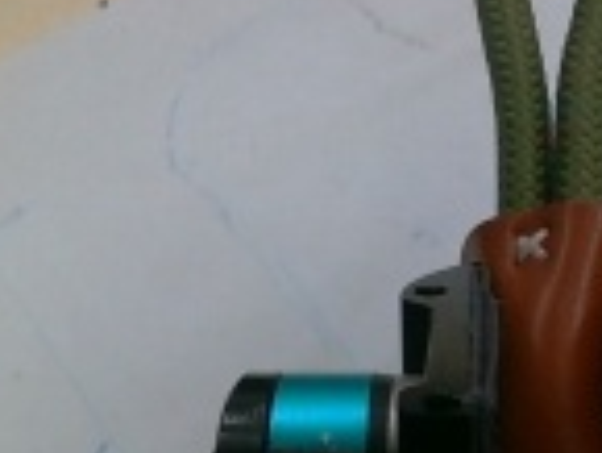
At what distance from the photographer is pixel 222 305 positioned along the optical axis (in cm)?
23.0

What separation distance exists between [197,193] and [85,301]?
0.129 feet

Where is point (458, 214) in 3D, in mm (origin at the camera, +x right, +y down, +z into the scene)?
(42, -3, 236)

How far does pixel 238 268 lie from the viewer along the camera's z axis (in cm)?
23.5

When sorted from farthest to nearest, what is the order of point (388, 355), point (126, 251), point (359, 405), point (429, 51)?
point (429, 51) → point (126, 251) → point (388, 355) → point (359, 405)

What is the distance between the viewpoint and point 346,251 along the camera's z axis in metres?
0.234

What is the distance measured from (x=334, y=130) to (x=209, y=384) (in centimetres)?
7.7

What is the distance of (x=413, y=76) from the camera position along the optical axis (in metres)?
0.258

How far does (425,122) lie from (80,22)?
0.340 feet

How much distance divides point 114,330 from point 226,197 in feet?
0.146

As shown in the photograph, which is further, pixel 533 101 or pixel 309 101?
pixel 309 101

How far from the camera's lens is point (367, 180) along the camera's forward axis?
243 mm

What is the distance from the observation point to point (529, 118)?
0.107 m

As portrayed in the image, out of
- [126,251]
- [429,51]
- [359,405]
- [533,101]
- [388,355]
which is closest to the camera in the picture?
[359,405]

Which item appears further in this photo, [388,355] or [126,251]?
[126,251]

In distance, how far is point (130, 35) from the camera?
274mm

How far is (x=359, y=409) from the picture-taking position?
0.083m

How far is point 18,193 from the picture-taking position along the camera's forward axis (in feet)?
0.826

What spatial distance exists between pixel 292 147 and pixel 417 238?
0.043 m

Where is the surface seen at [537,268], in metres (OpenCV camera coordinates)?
(0.026, 0.004, 0.096)

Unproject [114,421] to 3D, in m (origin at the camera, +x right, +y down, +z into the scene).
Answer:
(-0.043, 0.046, 0.219)

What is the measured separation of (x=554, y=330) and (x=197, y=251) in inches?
6.06
